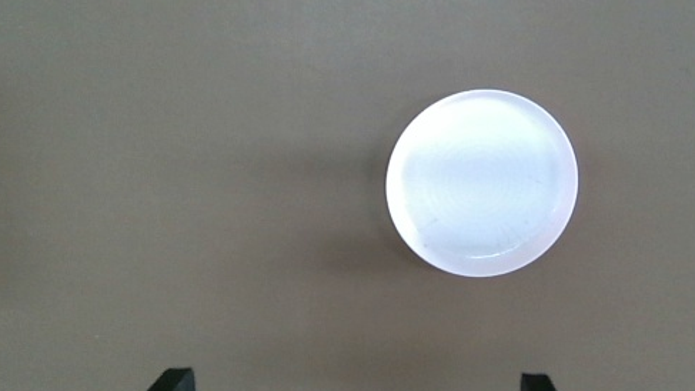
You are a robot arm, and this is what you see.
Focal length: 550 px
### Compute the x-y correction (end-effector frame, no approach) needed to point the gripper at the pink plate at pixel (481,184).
9.6 cm right, 1.6 cm up.

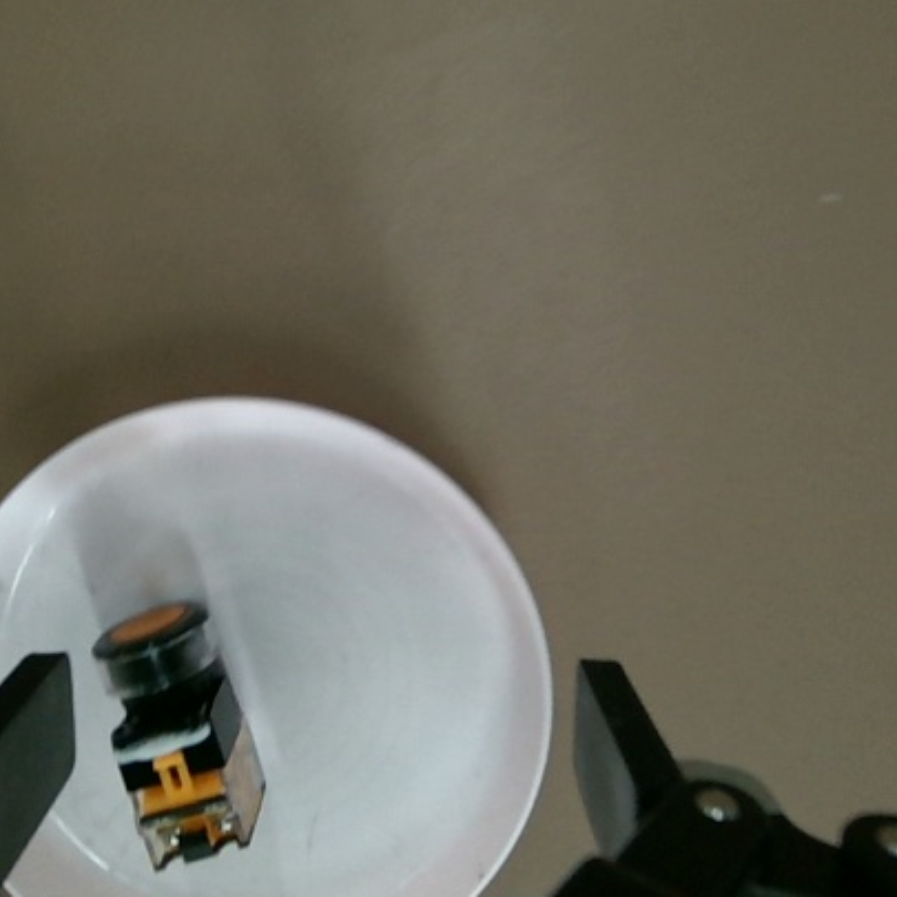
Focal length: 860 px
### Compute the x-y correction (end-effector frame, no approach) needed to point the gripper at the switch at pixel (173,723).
4.8 cm left, 4.6 cm down.

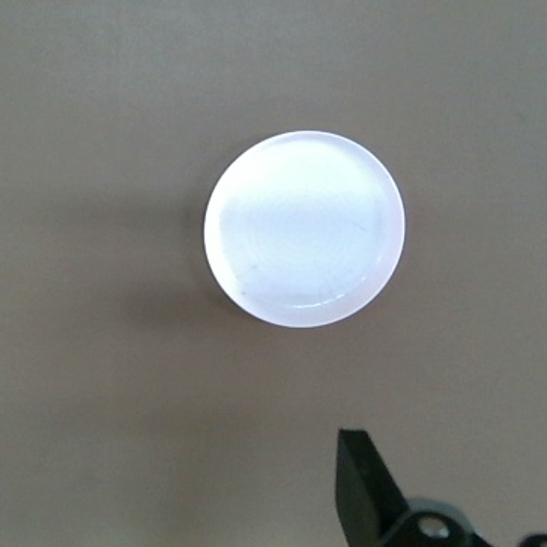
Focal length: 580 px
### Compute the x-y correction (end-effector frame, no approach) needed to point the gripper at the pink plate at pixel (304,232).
10.3 cm right, 1.4 cm up.

